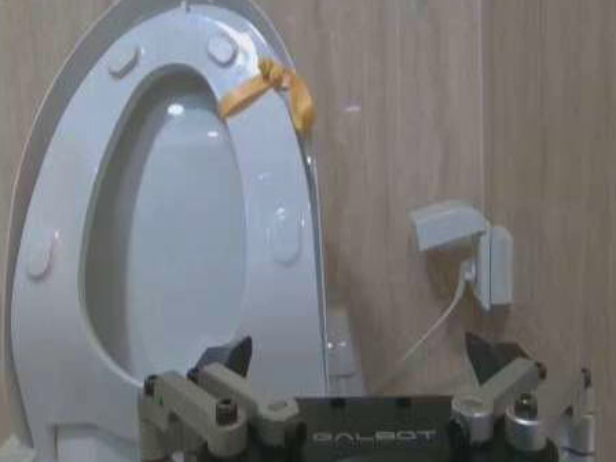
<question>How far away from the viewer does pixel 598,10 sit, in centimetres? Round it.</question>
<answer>Close to 41cm.</answer>
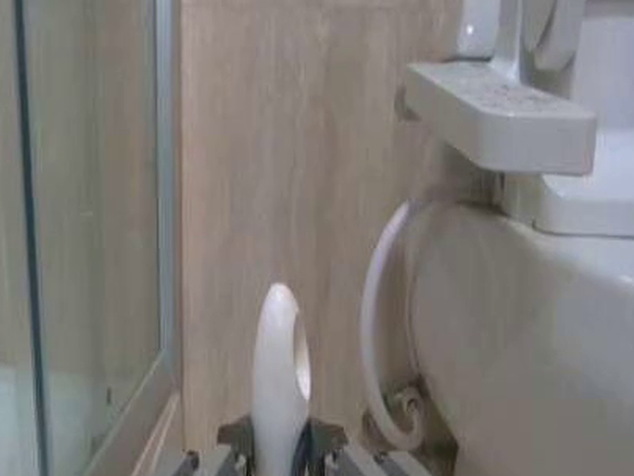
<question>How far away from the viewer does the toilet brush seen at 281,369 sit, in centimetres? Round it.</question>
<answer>Close to 19cm.</answer>
